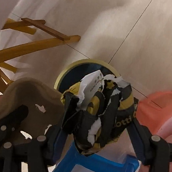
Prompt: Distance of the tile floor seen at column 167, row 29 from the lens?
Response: 479 millimetres

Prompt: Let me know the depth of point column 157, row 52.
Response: 501 millimetres

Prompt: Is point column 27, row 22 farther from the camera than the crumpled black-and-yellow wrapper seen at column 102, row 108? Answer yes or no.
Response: Yes

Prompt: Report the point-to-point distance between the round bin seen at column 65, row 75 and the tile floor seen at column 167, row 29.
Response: 554 millimetres

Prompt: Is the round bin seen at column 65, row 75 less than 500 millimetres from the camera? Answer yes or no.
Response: Yes

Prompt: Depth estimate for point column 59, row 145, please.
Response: 83 millimetres

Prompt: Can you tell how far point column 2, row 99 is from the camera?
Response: 114 millimetres

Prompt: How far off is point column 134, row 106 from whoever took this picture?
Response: 95 millimetres

